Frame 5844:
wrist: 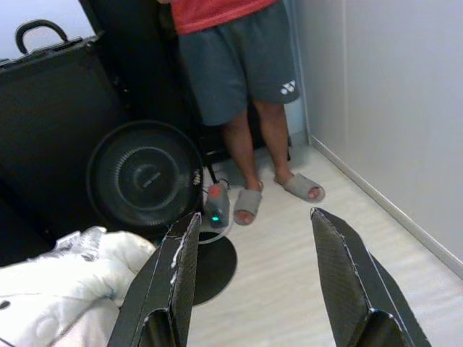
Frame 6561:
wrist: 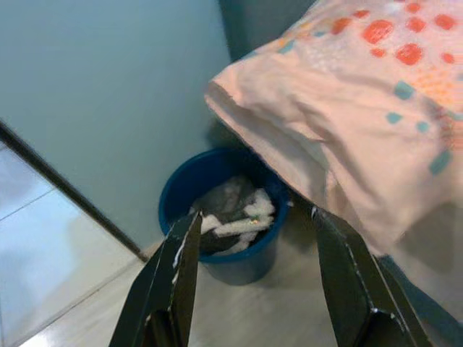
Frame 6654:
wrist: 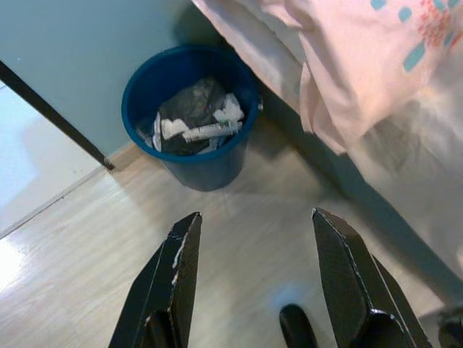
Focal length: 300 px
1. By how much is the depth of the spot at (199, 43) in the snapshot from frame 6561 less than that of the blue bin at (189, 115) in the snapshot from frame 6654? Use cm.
15.3
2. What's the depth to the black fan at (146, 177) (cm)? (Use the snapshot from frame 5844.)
85.3
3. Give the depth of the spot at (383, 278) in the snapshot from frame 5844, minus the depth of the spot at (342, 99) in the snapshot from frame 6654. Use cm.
-30.1
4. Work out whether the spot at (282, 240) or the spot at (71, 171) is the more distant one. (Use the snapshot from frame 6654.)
spot at (71, 171)
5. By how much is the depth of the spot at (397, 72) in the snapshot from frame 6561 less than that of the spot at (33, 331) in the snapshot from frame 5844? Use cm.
11.5
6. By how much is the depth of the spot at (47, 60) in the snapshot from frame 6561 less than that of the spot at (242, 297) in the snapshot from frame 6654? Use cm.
27.2
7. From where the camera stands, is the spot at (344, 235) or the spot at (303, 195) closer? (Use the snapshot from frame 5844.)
spot at (344, 235)
